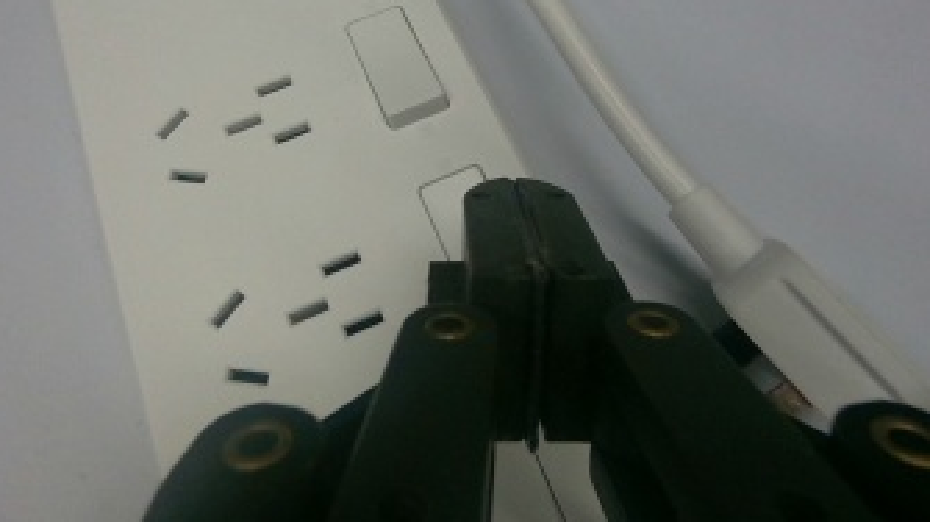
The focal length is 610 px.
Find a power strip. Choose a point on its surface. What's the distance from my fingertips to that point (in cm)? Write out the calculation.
Where the fingertips would meet: at (507, 229), depth: about 11.2 cm
Power strip: at (290, 129), depth: about 13.0 cm
Ahead = object depth - fingertip depth = 13.0 - 11.2 = 1.8 cm
Right of the fingertips: about -4.5 cm
Down from the fingertips: about -2.0 cm
Distance = sqrt(ahead^2 + right^2 + down^2) = sqrt(1.8^2 + (-4.5)^2 + (-2.0)^2) = 5.2 cm
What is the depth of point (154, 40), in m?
0.140
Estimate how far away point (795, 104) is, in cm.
15.5
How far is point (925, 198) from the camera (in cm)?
14.5
